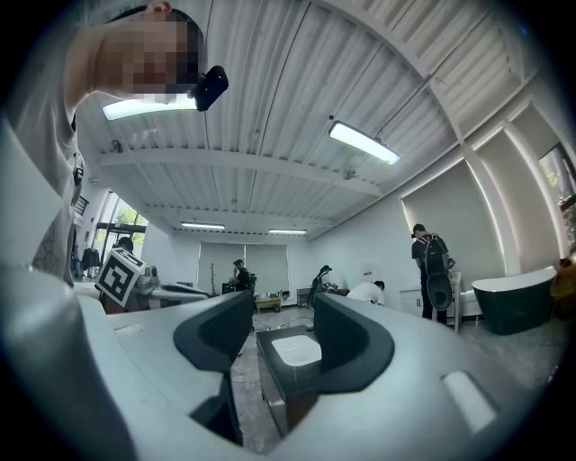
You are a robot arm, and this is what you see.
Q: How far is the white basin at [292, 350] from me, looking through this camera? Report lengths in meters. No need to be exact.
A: Close to 0.77 m.
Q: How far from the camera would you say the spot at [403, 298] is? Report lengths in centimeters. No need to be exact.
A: Around 170 cm.
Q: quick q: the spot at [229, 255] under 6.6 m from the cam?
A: yes
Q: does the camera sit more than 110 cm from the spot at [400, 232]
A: yes
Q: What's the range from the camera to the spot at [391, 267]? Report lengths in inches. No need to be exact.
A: I'd say 96 in.
